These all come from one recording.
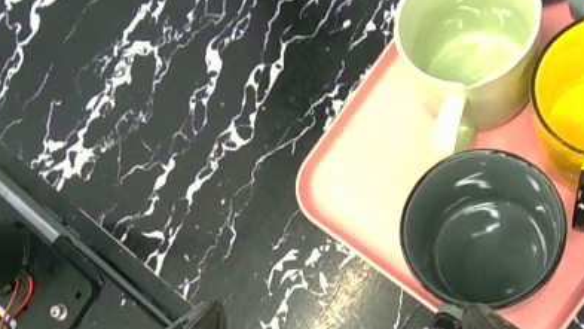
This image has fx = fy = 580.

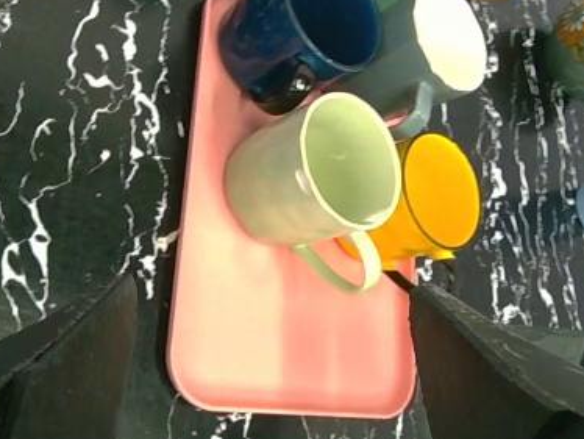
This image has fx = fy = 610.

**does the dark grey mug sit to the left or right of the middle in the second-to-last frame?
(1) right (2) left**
1

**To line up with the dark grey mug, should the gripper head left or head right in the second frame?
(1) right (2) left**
1

